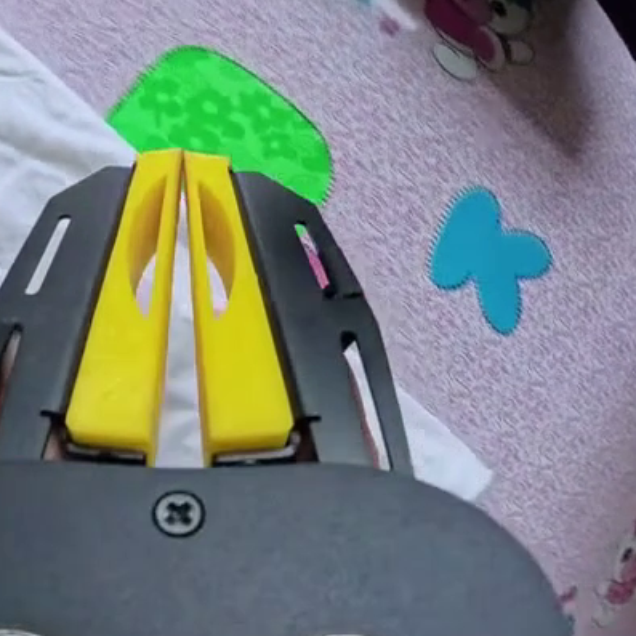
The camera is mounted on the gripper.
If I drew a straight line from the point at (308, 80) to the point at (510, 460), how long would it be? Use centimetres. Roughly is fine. 31
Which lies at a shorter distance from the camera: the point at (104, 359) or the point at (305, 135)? point at (104, 359)
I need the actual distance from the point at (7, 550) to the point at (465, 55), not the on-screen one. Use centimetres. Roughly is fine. 37
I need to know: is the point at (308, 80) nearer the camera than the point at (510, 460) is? Yes.
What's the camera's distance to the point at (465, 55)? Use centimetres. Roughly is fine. 30
